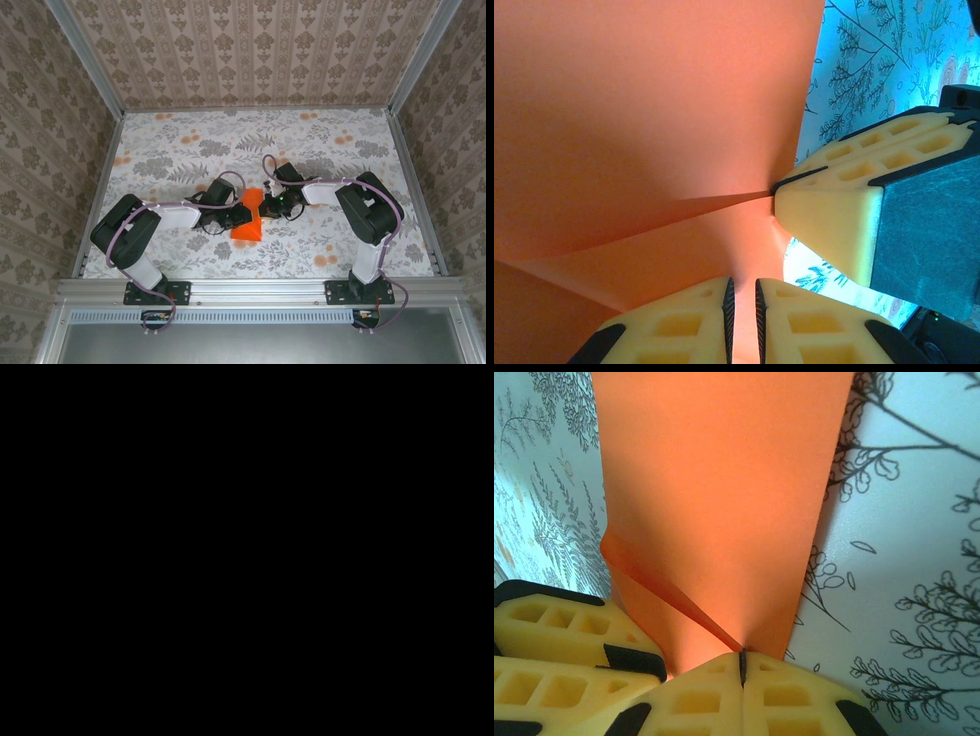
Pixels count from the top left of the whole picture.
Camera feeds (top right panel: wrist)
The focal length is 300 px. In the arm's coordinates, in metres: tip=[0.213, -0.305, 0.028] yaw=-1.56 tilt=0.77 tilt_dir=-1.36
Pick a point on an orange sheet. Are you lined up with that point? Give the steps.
Orange sheet: pixel (646, 113)
Spot straight below the gripper: (723, 276)
Gap right in the picture ≈ -0.020 m
Gap up in the picture ≈ 0.055 m
Picture right, in the arm's axes = (cos(yaw), sin(yaw)) = (cos(-1.56), sin(-1.56)) = (0.011, -1.000)
Picture up, in the arm's axes = (-sin(yaw), cos(yaw)) = (1.000, 0.011)
Move = gap right · picture right + gap up · picture up = -0.020 · (0.011, -1.000) + 0.055 · (1.000, 0.011) = (0.055, 0.021) m
Target = tip + move = (0.213, -0.305) + (0.055, 0.021) = (0.268, -0.284) m
Length of the move = √(0.055² + 0.021²) = 0.059 m
Lined up (within 0.02 m)? 0.059 ≥ 0.02, so no
